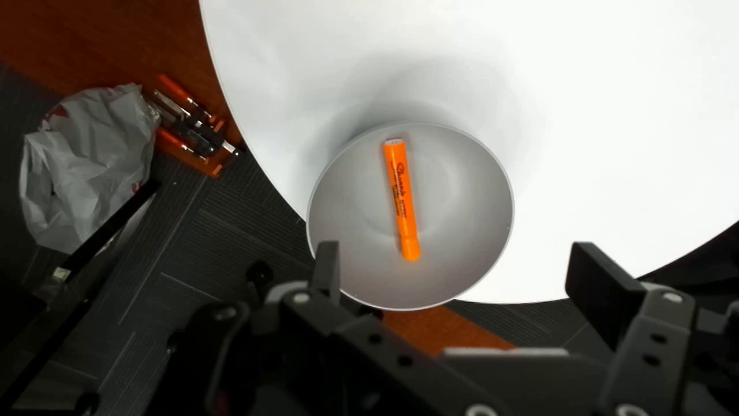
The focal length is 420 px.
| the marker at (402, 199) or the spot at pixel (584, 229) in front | marker at (402, 199) |
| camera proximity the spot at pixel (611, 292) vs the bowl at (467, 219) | spot at pixel (611, 292) |
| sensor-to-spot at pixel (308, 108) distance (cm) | 36 |
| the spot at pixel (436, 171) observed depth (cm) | 40 |
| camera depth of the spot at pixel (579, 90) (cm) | 38 |
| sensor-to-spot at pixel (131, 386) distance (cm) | 141 |
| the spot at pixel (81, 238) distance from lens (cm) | 96 |
